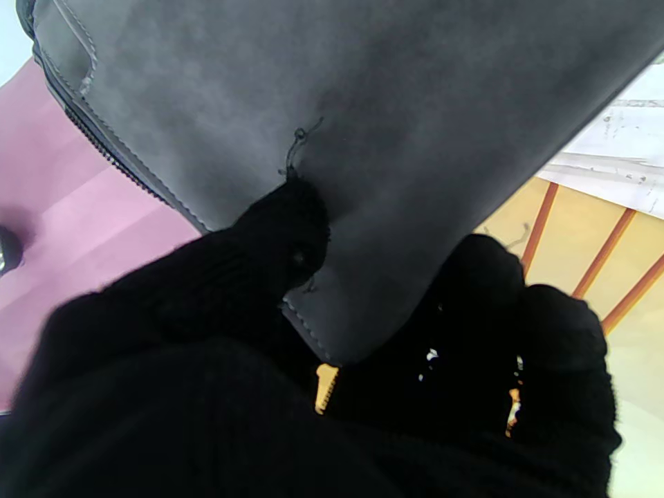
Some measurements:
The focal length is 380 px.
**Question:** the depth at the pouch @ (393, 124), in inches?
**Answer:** 4.7 in

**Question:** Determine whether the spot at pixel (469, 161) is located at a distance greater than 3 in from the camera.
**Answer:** Yes

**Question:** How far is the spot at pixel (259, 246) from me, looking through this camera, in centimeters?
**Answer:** 8.2 cm

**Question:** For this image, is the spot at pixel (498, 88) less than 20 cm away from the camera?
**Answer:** Yes

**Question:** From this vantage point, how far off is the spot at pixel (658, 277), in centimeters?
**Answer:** 42.6 cm

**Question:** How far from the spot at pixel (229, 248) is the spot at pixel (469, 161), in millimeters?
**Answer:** 75 mm

